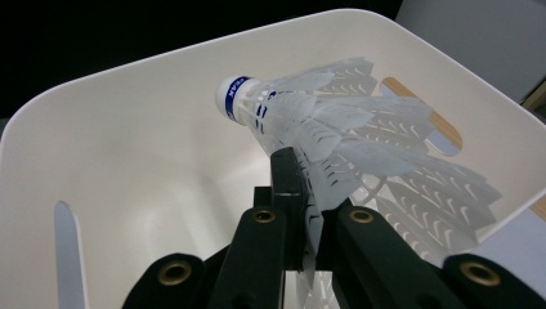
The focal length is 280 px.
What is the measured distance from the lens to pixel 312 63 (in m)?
0.25

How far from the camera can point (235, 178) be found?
11.42 inches

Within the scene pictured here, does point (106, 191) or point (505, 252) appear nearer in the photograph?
point (106, 191)

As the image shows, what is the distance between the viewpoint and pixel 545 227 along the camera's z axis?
0.27 metres

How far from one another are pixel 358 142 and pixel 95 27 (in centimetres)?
93.8

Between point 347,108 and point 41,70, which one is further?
point 41,70

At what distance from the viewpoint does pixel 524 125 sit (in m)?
0.15

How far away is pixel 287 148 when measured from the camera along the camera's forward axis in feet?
0.37

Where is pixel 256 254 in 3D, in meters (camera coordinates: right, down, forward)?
(-0.003, 0.020, 0.056)

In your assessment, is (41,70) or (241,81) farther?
(41,70)

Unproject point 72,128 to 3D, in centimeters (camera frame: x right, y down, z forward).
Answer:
(-12.8, -1.7, 17.7)

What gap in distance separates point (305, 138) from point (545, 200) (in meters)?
0.34

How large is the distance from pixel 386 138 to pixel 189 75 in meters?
0.14

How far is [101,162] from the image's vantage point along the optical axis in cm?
20.4

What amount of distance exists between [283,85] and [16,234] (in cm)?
14.1

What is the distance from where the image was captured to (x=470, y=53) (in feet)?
3.94

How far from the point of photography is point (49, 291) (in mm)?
126
